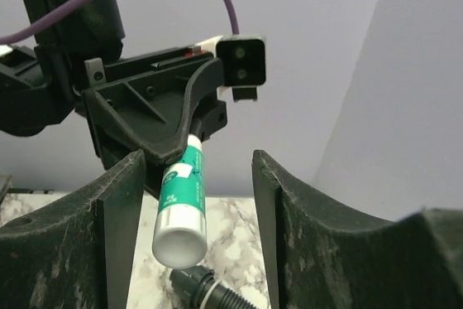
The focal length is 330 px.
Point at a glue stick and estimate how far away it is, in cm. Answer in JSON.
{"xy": [179, 234], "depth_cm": 11.2}
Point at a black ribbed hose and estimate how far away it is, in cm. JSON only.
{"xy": [194, 283], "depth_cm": 48.5}
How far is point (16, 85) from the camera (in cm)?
27.4
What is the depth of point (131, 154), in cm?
14.1
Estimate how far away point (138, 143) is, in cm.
16.0
